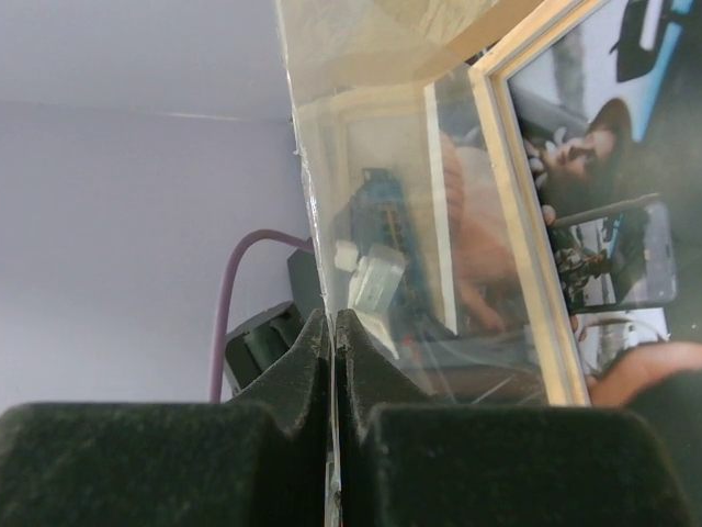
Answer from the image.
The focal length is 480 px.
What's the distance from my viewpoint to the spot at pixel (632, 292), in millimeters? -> roughly 313 mm
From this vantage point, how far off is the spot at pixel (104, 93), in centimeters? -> roughly 69.1 cm
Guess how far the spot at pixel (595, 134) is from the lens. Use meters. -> roughly 0.329 m
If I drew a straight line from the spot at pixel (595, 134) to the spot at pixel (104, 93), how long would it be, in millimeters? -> roughly 661 mm
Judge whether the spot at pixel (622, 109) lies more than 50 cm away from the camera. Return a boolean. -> false
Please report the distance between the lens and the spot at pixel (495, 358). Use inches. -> roughly 14.0 in
